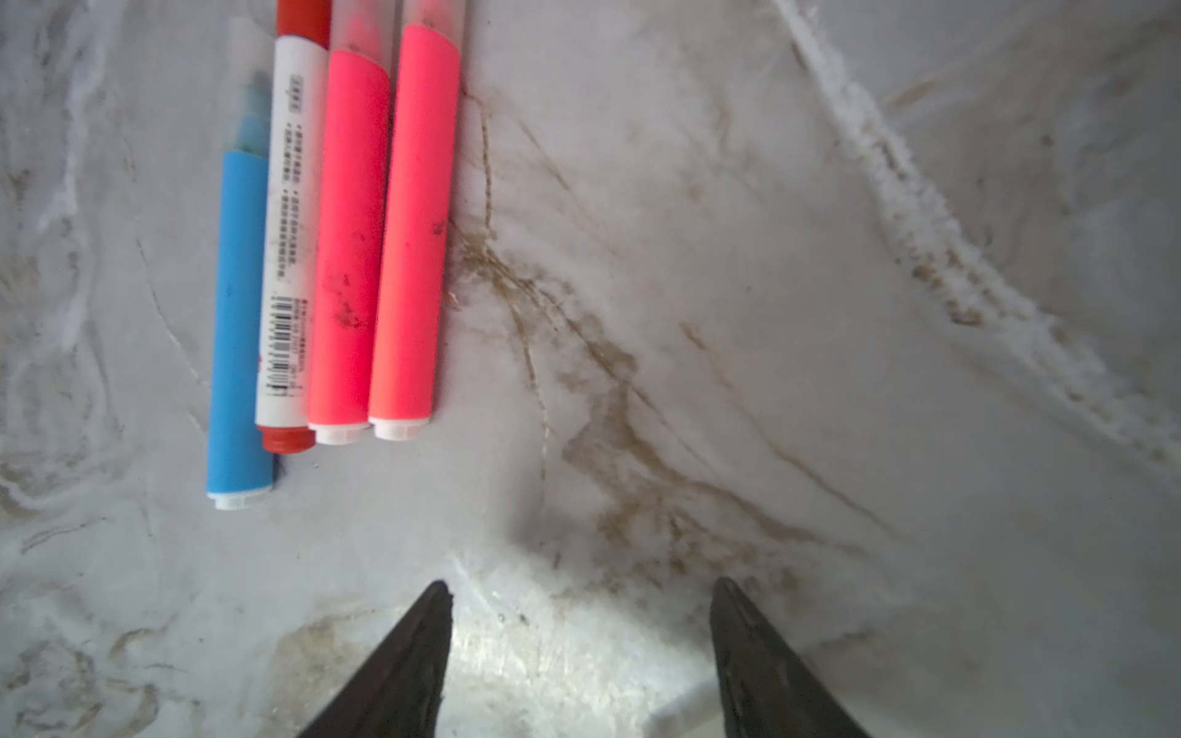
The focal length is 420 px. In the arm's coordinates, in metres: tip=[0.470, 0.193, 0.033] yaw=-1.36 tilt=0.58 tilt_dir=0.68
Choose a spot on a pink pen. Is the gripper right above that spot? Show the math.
Pink pen: at (350, 193)
Where the gripper would land: (590, 576)
Offset right in the image ≈ -0.062 m
Offset up in the image ≈ 0.095 m
Image right, in the arm's axes = (cos(yaw), sin(yaw)) = (cos(-1.36), sin(-1.36)) = (0.209, -0.978)
Image up, in the arm's axes = (-sin(yaw), cos(yaw)) = (0.978, 0.209)
Move = offset right * image right + offset up * image up = -0.062 * (0.209, -0.978) + 0.095 * (0.978, 0.209) = (0.080, 0.080) m
New position = tip + move = (0.470, 0.193) + (0.080, 0.080) = (0.550, 0.273) m
Length of the move = sqrt(0.080^2 + 0.080^2) = 0.113 m
Lined up (within 0.02 m)? 0.113 >= 0.02, so no
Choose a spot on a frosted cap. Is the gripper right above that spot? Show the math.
Frosted cap: at (449, 26)
Where the gripper would land: (590, 576)
Offset right in the image ≈ -0.034 m
Offset up in the image ≈ 0.134 m
Image right, in the arm's axes = (cos(yaw), sin(yaw)) = (cos(-1.36), sin(-1.36)) = (0.209, -0.978)
Image up, in the arm's axes = (-sin(yaw), cos(yaw)) = (0.978, 0.209)
Move = offset right * image right + offset up * image up = -0.034 * (0.209, -0.978) + 0.134 * (0.978, 0.209) = (0.124, 0.061) m
New position = tip + move = (0.470, 0.193) + (0.124, 0.061) = (0.594, 0.254) m
Length of the move = sqrt(0.124^2 + 0.061^2) = 0.138 m
Lined up (within 0.02 m)? 0.138 >= 0.02, so no
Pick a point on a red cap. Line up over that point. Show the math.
Red cap: at (285, 441)
Where the gripper would land: (590, 576)
Offset right in the image ≈ -0.084 m
Offset up in the image ≈ 0.031 m
Image right, in the arm's axes = (cos(yaw), sin(yaw)) = (cos(-1.36), sin(-1.36)) = (0.209, -0.978)
Image up, in the arm's axes = (-sin(yaw), cos(yaw)) = (0.978, 0.209)
Move = offset right * image right + offset up * image up = -0.084 * (0.209, -0.978) + 0.031 * (0.978, 0.209) = (0.013, 0.089) m
New position = tip + move = (0.470, 0.193) + (0.013, 0.089) = (0.483, 0.282) m
Length of the move = sqrt(0.013^2 + 0.089^2) = 0.090 m
Lined up before the move (within 0.02 m)? 0.090 >= 0.02, so no
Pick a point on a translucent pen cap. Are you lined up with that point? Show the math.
Translucent pen cap: at (252, 44)
Where the gripper would land: (590, 576)
Offset right in the image ≈ -0.103 m
Offset up in the image ≈ 0.145 m
Image right, in the arm's axes = (cos(yaw), sin(yaw)) = (cos(-1.36), sin(-1.36)) = (0.209, -0.978)
Image up, in the arm's axes = (-sin(yaw), cos(yaw)) = (0.978, 0.209)
Move = offset right * image right + offset up * image up = -0.103 * (0.209, -0.978) + 0.145 * (0.978, 0.209) = (0.120, 0.131) m
New position = tip + move = (0.470, 0.193) + (0.120, 0.131) = (0.590, 0.324) m
Length of the move = sqrt(0.120^2 + 0.131^2) = 0.178 m
Lined up (within 0.02 m)? 0.178 >= 0.02, so no
